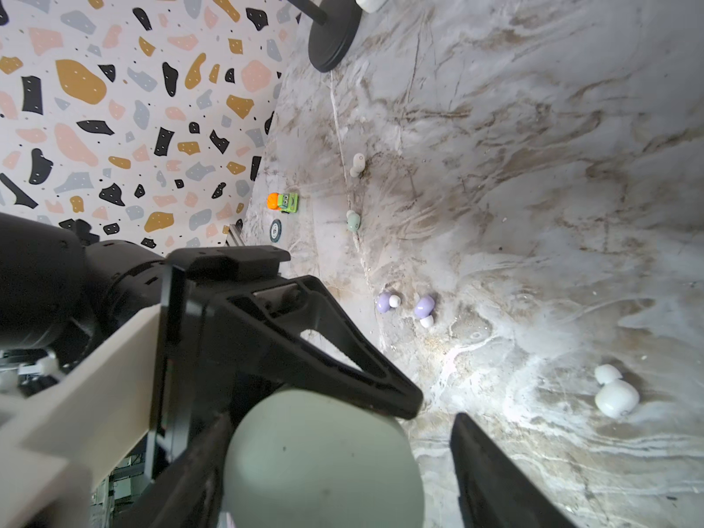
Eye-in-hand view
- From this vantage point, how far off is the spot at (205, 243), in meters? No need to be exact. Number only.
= 0.71
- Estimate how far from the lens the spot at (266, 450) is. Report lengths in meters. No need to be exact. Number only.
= 0.08
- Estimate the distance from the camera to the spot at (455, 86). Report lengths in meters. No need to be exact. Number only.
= 0.29
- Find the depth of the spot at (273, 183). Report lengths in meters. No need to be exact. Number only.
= 0.56
